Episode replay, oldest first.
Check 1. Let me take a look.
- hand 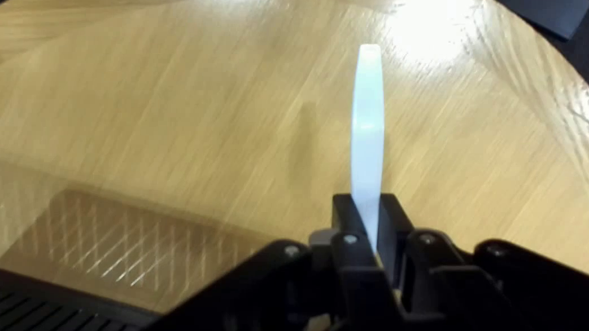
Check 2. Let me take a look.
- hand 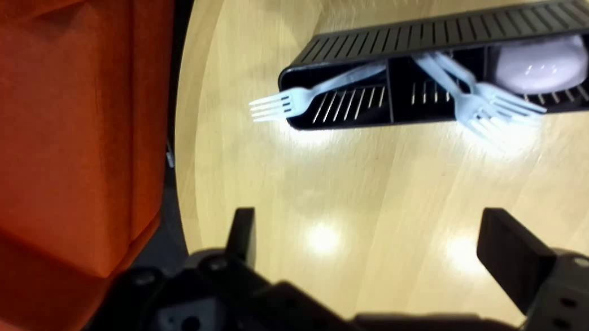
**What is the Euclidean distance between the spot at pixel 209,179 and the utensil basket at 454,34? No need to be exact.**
15 in.

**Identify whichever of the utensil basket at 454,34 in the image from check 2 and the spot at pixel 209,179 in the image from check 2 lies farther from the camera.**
The spot at pixel 209,179 in the image from check 2.

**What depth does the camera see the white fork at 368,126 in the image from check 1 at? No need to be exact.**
6 in.

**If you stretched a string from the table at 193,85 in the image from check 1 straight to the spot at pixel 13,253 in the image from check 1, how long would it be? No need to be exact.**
6 in.

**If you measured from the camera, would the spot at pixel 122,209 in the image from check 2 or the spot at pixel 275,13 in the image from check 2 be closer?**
The spot at pixel 275,13 in the image from check 2.

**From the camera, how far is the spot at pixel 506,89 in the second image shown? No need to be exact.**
14 in.

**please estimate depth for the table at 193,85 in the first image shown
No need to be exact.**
10 in.

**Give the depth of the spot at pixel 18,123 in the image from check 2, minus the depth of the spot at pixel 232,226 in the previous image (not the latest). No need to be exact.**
20 in.

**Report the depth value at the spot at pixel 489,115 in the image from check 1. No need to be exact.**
10 in.

